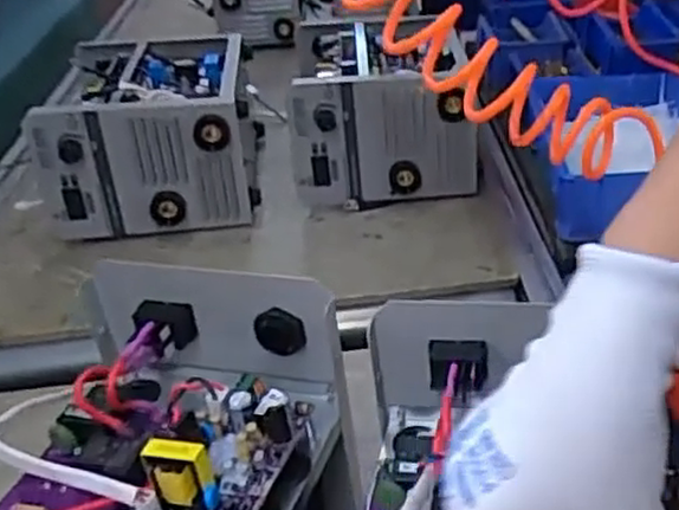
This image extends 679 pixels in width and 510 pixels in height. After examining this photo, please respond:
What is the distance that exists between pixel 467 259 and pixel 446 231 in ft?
0.244

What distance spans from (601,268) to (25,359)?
72.9cm

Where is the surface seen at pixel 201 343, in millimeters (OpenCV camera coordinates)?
(-79, 54, 519)

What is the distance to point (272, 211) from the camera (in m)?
1.051

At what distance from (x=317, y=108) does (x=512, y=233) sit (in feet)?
0.863

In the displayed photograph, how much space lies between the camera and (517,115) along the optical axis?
652mm

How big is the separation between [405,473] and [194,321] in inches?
6.66

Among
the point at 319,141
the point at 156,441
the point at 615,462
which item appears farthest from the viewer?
the point at 319,141

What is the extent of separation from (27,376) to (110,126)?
0.280 meters

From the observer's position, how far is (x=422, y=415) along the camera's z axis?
0.473 metres

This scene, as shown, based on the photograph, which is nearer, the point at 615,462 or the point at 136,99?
the point at 615,462

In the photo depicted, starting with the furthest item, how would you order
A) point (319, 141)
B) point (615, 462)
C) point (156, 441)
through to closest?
point (319, 141) → point (156, 441) → point (615, 462)

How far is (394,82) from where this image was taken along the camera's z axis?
943mm

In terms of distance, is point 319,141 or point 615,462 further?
point 319,141

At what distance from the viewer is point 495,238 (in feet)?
3.024

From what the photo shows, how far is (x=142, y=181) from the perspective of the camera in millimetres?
978

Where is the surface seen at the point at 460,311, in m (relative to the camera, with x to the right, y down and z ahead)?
(0.065, 0.030, 0.428)

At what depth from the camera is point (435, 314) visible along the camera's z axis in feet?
1.412

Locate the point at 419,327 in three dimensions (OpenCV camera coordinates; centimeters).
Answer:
(4.4, 3.8, 43.6)

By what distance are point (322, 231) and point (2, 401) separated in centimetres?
37.3

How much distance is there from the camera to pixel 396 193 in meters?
1.005

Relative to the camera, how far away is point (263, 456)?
17.02 inches

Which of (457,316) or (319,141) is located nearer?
(457,316)
